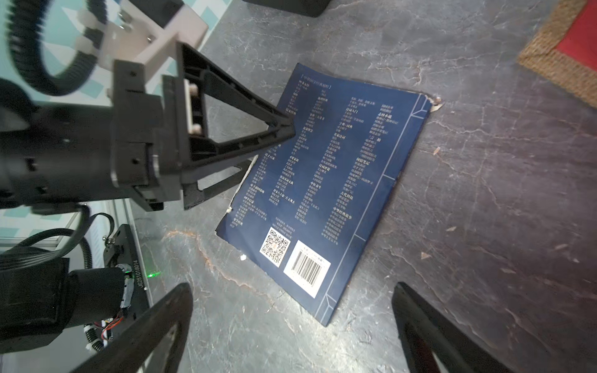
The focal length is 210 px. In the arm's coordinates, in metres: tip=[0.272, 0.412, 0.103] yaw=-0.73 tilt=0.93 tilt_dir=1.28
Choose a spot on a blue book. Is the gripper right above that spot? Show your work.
Blue book: pixel (313, 192)
Going straight down, the gripper lands at: (347, 285)
Error right in the image: about -0.026 m
Error up in the image: about 0.074 m
Image right, in the arm's axes = (cos(yaw), sin(yaw)) = (cos(-0.73), sin(-0.73)) = (0.745, -0.667)
Image up, in the arm's axes = (-sin(yaw), cos(yaw)) = (0.667, 0.745)
Move = error right * image right + error up * image up = -0.026 * (0.745, -0.667) + 0.074 * (0.667, 0.745) = (0.030, 0.072) m
Goal = tip + move = (0.272, 0.412) + (0.030, 0.072) = (0.302, 0.484) m
Distance to move = sqrt(0.030^2 + 0.072^2) = 0.078 m
Lined up (within 0.02 m)? 0.078 >= 0.02, so no
